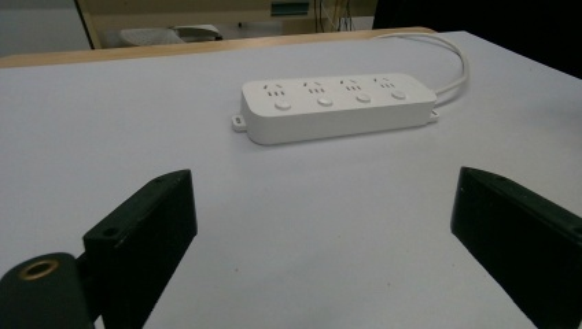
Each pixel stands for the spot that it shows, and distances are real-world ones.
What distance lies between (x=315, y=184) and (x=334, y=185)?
0.02 m

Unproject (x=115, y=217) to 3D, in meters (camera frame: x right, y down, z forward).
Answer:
(-0.041, 0.012, 0.069)

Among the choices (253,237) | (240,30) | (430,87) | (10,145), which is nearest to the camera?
(253,237)

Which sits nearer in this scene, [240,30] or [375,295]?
[375,295]

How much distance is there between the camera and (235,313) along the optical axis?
0.17 metres

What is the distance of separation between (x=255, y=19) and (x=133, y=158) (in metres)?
1.48

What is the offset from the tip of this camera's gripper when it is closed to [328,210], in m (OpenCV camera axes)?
(0.019, 0.027, 0.113)

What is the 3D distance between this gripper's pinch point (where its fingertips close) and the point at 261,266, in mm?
98

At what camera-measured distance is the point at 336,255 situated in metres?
0.20

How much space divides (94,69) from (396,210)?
381 millimetres

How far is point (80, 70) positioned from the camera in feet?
1.17

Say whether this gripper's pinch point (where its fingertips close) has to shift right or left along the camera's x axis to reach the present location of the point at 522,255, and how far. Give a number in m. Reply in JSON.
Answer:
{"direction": "right", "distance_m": 0.046}

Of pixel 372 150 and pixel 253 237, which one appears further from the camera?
pixel 372 150

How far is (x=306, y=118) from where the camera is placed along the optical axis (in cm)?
27.0

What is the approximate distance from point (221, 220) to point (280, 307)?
7.4 centimetres

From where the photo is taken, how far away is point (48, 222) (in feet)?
0.65

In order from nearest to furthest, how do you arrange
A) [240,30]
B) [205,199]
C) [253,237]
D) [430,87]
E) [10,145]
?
[253,237], [205,199], [10,145], [430,87], [240,30]

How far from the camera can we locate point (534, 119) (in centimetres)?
36.2

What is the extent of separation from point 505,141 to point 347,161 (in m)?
0.19

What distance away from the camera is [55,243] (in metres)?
0.19

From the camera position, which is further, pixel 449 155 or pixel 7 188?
pixel 449 155

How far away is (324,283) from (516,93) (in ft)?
1.35

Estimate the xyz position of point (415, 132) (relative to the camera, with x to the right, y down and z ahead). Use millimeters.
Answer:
(132, -35, 317)

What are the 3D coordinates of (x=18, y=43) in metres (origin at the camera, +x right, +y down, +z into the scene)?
(-1.086, -0.485, 1.180)

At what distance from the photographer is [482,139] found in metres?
0.32

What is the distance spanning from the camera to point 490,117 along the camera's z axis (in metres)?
0.36

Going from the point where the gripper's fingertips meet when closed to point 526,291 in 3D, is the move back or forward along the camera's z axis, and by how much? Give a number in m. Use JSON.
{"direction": "back", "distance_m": 0.043}
